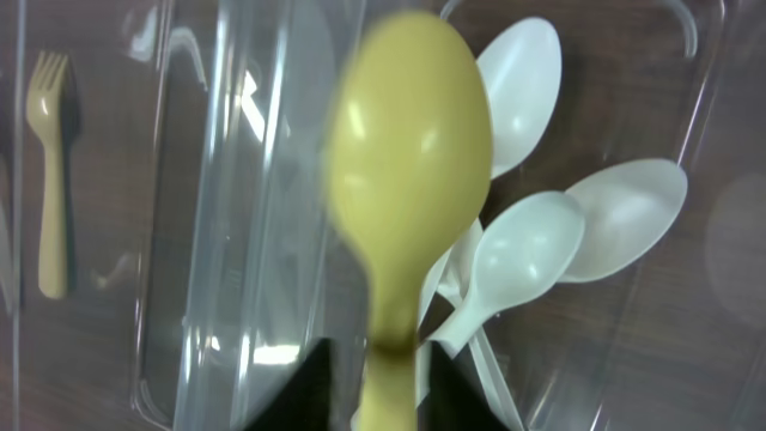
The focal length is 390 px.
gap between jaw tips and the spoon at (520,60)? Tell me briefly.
It's 121 mm.
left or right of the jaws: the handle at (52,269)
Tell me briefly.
The handle at (52,269)? left.
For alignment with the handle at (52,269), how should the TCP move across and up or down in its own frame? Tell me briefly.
Shift 219 mm left and 69 mm down.
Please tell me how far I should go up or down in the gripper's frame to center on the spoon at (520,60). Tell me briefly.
Shift 63 mm up.
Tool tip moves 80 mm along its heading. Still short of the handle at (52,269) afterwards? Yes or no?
yes
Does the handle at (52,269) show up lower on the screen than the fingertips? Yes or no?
No.
